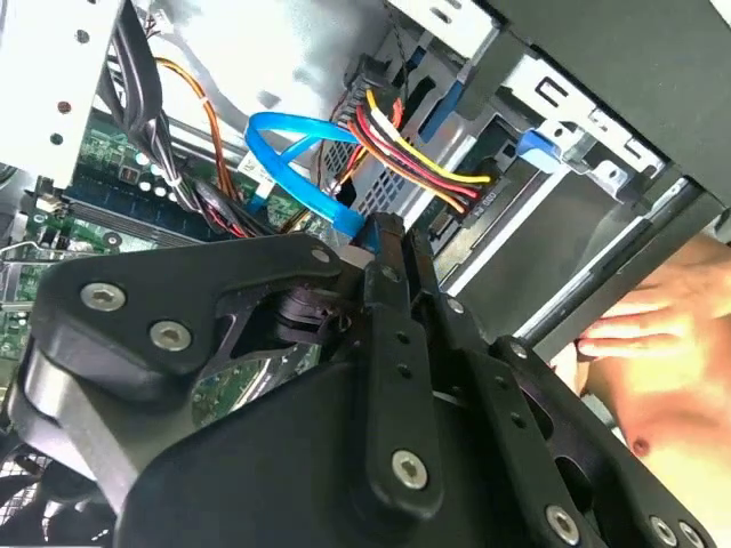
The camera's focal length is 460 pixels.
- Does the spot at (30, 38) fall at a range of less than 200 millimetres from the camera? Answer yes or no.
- yes
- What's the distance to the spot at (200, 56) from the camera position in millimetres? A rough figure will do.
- about 263 millimetres
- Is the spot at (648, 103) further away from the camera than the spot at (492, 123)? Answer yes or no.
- no
